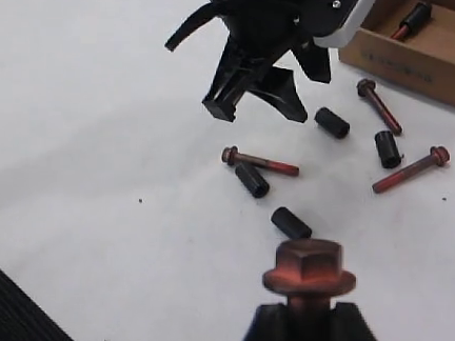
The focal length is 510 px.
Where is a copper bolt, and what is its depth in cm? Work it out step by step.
Pixel: (438, 157)
Edge pixels: (374, 184), (447, 152)
Size in the image = sqrt((447 - 374)**2 + (184 - 152)**2) = 80 px
Real size ~ 7.1 cm
Depth = focal length * real size / size in the image = 510 * 7.1 / 80 = 45.3 cm
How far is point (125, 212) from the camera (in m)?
0.467
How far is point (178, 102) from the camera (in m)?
0.547
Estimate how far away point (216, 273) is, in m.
0.419
